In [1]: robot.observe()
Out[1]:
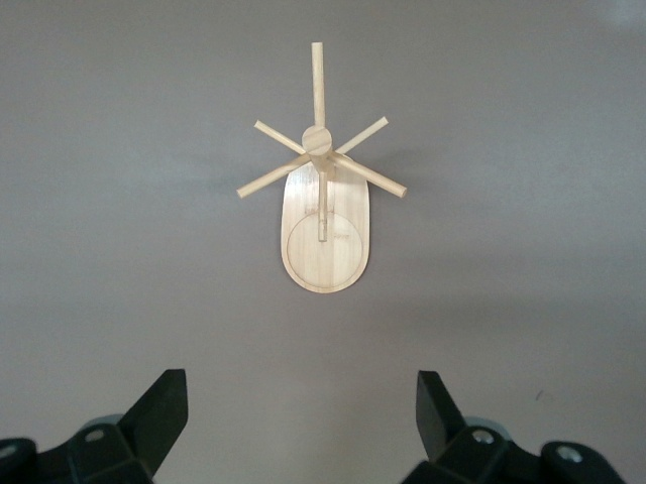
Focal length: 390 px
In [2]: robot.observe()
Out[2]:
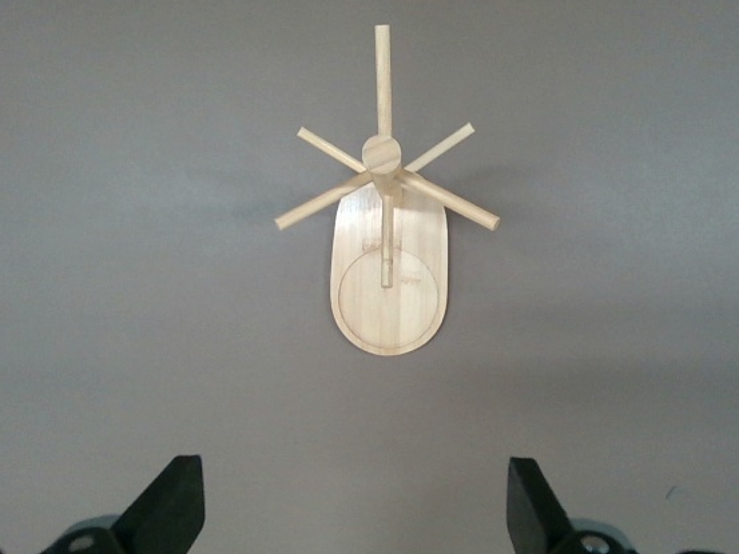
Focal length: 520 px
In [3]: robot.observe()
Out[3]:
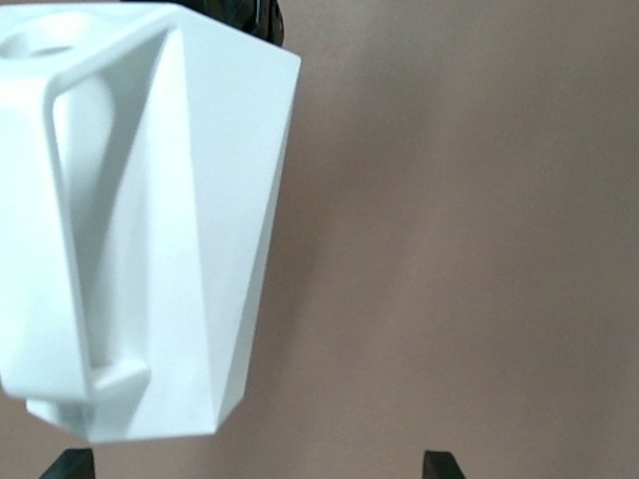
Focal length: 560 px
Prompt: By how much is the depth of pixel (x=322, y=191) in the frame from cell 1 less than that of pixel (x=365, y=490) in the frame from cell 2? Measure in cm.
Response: 8.9 cm.

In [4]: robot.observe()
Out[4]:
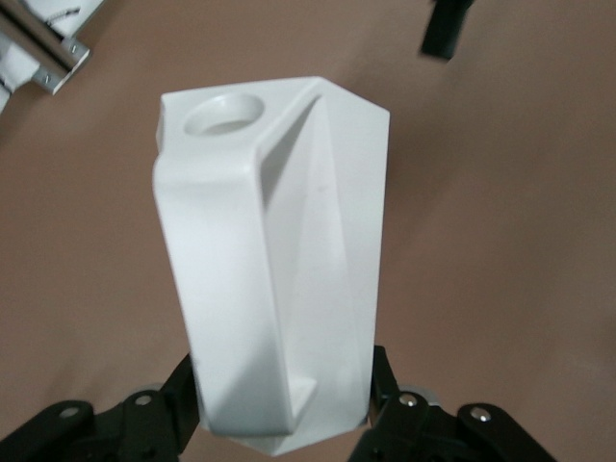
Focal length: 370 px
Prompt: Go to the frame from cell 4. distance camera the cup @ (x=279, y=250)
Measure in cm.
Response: 10.3 cm.

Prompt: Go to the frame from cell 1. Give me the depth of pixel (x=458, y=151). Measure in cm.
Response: 60.3 cm.

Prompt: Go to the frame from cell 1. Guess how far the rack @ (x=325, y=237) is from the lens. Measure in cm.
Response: 60.7 cm.

